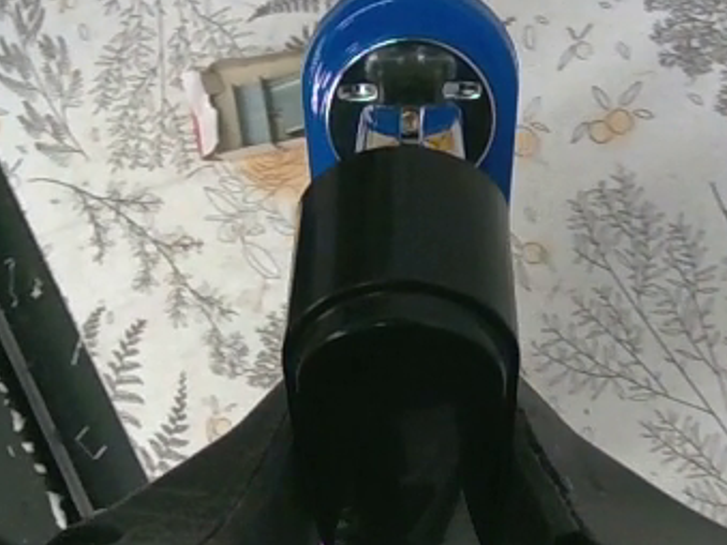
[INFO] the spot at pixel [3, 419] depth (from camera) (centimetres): 36.4
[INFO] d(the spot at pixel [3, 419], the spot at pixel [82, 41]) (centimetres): 16.7
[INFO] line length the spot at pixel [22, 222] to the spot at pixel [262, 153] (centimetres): 11.5
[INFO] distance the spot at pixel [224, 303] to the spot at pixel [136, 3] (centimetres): 13.9
